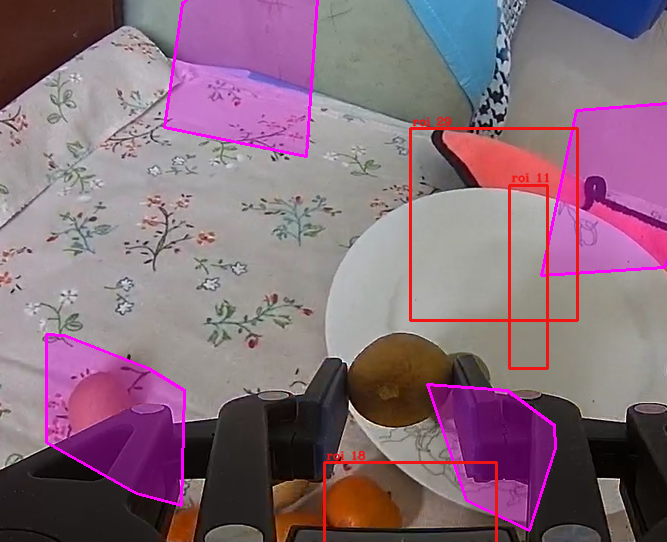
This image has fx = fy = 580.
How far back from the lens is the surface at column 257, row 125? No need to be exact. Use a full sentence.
Relative to the camera, the surface at column 257, row 125 sits at a depth of 16 inches.

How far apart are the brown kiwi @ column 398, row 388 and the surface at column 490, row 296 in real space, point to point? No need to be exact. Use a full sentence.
Going straight from the brown kiwi @ column 398, row 388 to the surface at column 490, row 296 covers 7 inches.

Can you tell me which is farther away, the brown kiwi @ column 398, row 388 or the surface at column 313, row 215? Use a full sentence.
Seen from the camera, of the brown kiwi @ column 398, row 388 and the surface at column 313, row 215 the further one is the surface at column 313, row 215.

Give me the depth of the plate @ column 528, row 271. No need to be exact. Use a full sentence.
The estimated depth of the plate @ column 528, row 271 from the camera is 12 inches.

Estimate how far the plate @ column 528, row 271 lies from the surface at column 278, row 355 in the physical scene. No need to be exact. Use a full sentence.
The direct distance between the surface at column 278, row 355 and the plate @ column 528, row 271 works out to 6 inches.

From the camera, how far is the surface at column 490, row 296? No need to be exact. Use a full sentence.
The surface at column 490, row 296 lies at roughly 12 inches from the camera.

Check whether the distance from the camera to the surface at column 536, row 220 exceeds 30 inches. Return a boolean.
False

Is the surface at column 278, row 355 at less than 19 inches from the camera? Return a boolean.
True

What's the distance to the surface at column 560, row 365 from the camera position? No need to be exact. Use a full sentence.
The surface at column 560, row 365 appears at a camera distance of 11 inches.

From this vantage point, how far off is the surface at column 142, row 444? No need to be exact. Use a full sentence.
The camera sees the surface at column 142, row 444 at a depth of 3 inches.

